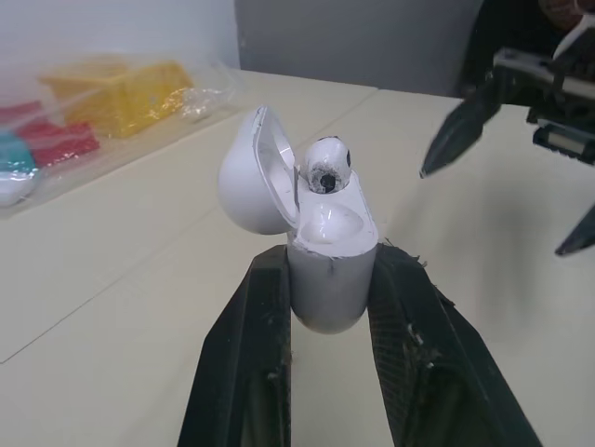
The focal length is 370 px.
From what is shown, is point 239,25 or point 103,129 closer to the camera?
point 103,129

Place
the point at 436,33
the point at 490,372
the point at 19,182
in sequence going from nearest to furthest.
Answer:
the point at 490,372, the point at 19,182, the point at 436,33

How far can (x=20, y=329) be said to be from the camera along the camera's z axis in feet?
0.743

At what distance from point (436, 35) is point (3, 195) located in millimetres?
867

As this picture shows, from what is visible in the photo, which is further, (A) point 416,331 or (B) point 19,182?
(B) point 19,182

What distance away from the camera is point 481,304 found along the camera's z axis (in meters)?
0.235

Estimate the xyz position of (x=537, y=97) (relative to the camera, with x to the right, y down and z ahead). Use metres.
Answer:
(0.123, -0.065, 0.188)

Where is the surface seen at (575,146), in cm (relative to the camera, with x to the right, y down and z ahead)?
(14.1, -3.9, 18.6)

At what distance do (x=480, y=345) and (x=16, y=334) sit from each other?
0.266 m

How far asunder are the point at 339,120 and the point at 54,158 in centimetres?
35.8

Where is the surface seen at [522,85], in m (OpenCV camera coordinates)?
(0.114, -0.071, 0.185)

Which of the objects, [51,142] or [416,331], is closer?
[416,331]

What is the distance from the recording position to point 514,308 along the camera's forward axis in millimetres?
231

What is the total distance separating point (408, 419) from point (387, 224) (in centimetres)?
25.1

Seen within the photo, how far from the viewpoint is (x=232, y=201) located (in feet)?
0.255

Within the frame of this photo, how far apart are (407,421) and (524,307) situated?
0.685ft

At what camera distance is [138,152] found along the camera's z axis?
455 mm

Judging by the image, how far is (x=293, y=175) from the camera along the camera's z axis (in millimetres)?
88

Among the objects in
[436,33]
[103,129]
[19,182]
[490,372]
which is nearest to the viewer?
[490,372]

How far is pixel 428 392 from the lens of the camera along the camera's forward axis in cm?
6.0

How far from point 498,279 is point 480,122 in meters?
0.119

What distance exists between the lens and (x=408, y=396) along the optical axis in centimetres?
6.4

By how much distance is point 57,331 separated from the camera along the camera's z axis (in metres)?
0.225
